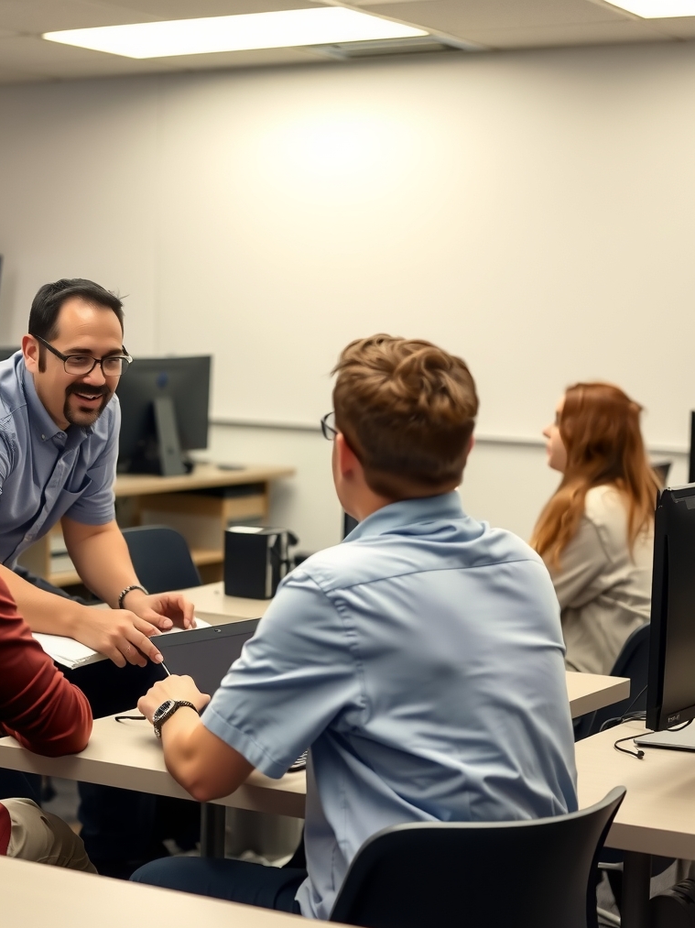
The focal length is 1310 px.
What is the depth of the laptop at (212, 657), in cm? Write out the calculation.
Opposite edges: (150, 639), (259, 620)
Actual size: about 19.1 cm
Size in the image = sqrt((259 - 150)^2 + (639 - 620)^2) = 111 px
Distance = focal length * actual size / size in the image = 1310 * 19.1 / 111 = 225.4 cm
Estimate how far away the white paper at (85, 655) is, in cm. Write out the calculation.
Opposite edges: (36, 640), (211, 624)
Actual size: about 30.5 cm
Size in the image = sqrt((211 - 36)^2 + (640 - 624)^2) = 176 px
Distance = focal length * actual size / size in the image = 1310 * 30.5 / 176 = 227.0 cm
